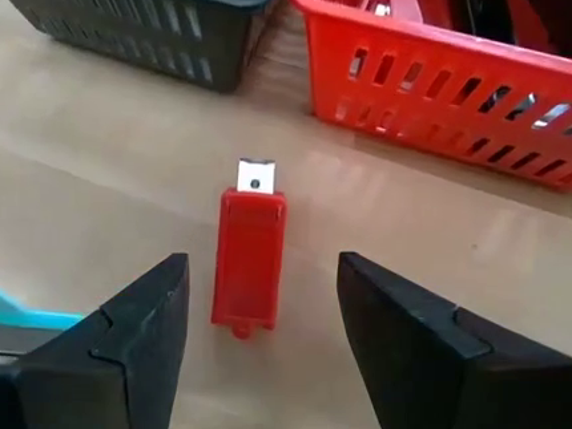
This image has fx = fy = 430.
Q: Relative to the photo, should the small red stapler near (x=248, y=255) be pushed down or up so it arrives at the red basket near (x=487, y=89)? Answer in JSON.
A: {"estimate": "up"}
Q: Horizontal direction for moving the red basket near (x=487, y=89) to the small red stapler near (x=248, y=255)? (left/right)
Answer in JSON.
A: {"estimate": "left"}
